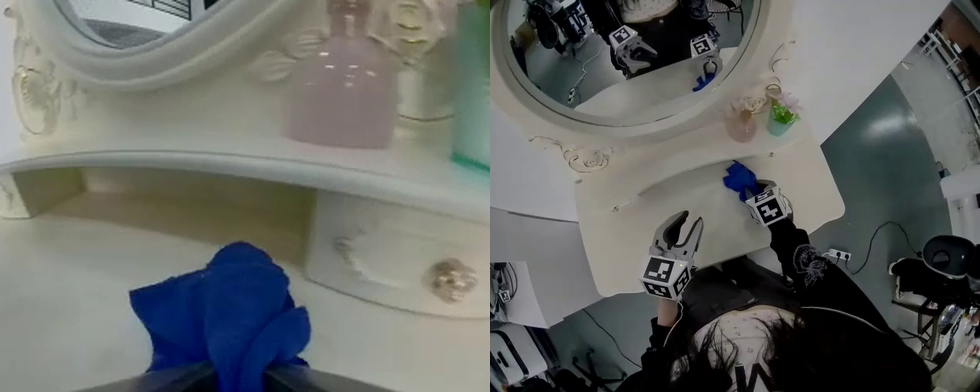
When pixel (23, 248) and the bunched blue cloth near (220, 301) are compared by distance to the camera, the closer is the bunched blue cloth near (220, 301).
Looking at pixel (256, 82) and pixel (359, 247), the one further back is pixel (256, 82).
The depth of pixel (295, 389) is 0.065 metres.
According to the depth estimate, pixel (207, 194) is 0.290 metres from the camera.
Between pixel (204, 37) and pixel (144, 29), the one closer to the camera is pixel (204, 37).
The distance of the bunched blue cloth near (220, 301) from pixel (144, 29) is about 0.322 metres.
